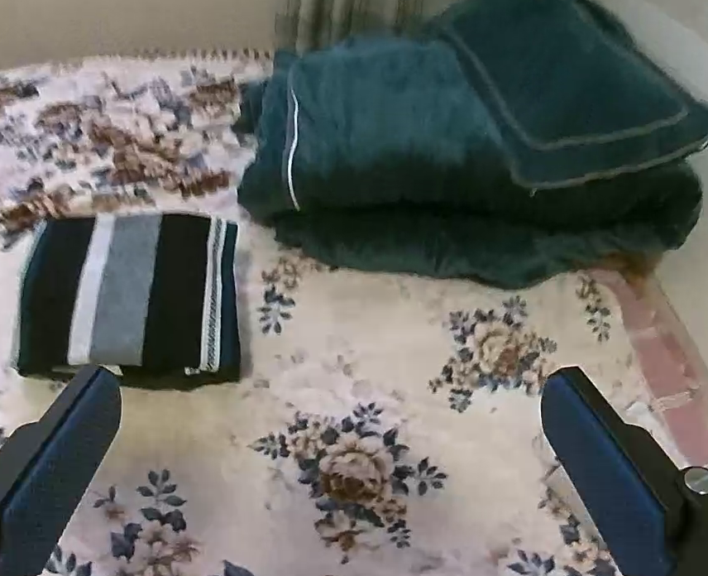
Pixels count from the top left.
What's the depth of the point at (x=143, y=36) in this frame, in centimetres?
It's about 137.8 centimetres away.

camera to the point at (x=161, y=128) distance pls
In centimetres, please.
It's roughly 100.1 centimetres from the lens.

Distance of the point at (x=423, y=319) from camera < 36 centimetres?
no

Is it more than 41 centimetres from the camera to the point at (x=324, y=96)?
yes

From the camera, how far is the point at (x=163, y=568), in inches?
Looks like 19.8 inches.

